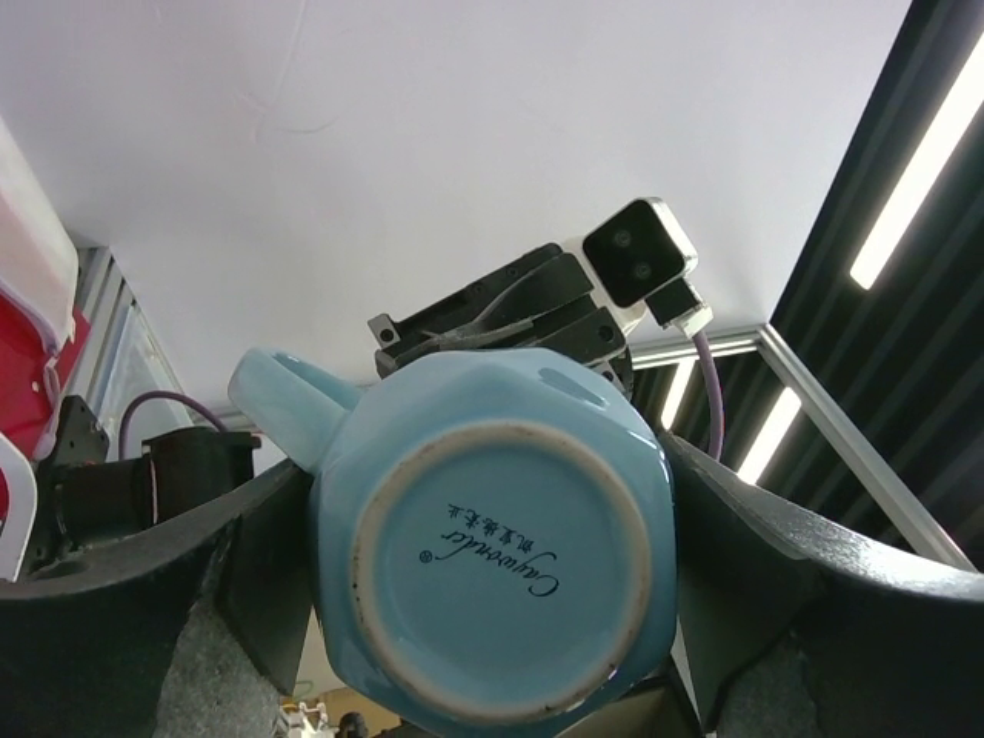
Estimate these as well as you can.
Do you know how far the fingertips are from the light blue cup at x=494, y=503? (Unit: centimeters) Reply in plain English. The fingertips are 5.1 cm from the light blue cup.
